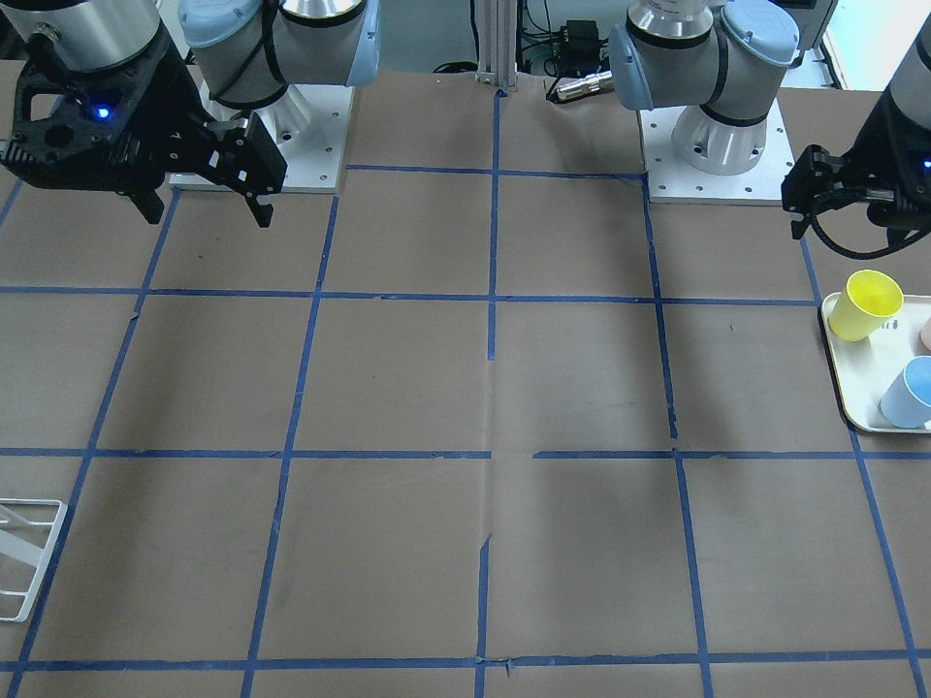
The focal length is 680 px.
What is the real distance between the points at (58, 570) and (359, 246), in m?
0.543
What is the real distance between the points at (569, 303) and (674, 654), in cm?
47.5
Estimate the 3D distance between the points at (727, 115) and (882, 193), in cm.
59.7
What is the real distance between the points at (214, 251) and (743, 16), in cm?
82.0
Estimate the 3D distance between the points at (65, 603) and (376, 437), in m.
0.374
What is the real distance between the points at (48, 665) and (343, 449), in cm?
36.8
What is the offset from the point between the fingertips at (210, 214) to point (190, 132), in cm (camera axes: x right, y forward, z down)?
3.2, -9.3, -3.8
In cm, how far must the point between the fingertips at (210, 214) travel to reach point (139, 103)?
14.8
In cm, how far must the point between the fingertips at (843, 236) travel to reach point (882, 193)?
17.8
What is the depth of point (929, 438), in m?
0.891
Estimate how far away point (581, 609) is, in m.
0.763
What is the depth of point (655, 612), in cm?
76.7
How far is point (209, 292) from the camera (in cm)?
95.0
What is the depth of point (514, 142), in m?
1.123
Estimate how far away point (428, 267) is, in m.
0.992
